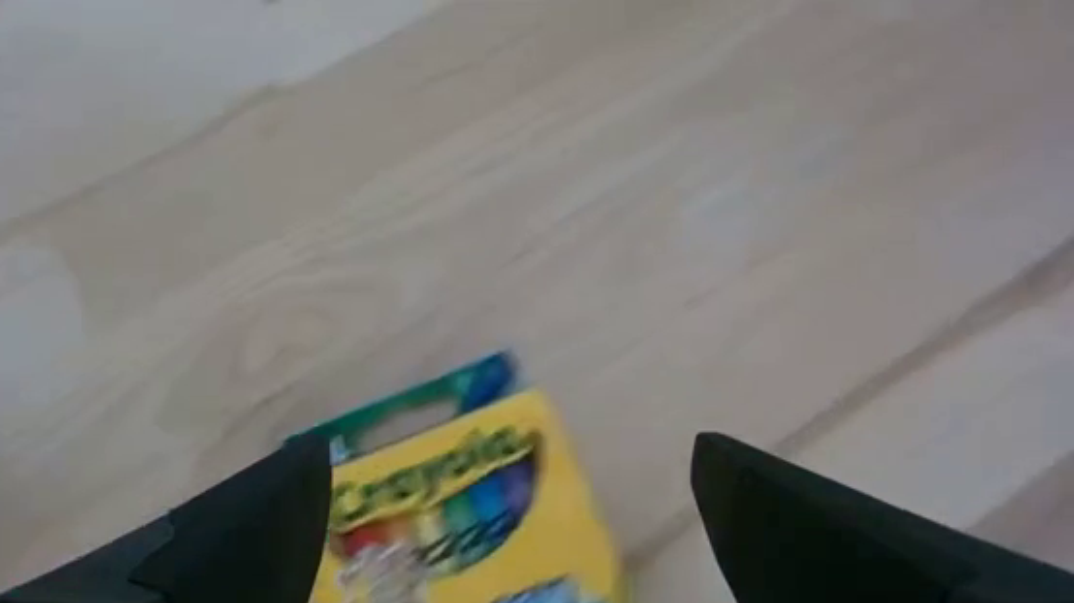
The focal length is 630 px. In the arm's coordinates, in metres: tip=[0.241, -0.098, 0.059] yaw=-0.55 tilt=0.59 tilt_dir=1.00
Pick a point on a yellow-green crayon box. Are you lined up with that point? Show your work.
Yellow-green crayon box: at (473, 598)
Going straight down, the gripper lands at: (498, 479)
Offset right in the image ≈ -0.006 m
Offset up in the image ≈ -0.028 m
Image right, in the arm's axes = (cos(yaw), sin(yaw)) = (cos(-0.55), sin(-0.55)) = (0.853, -0.523)
Image up, in the arm's axes = (-sin(yaw), cos(yaw)) = (0.523, 0.853)
Move = offset right × image right + offset up × image up = -0.006 × (0.853, -0.523) + (-0.028) × (0.523, 0.853) = (-0.020, -0.021) m
Goal = tip + move = (0.241, -0.098) + (-0.020, -0.021) = (0.221, -0.119) m
Distance to move = √((-0.020)² + (-0.021)²) = 0.029 m
Lined up (within 0.02 m)? 0.029 ≥ 0.02, so no
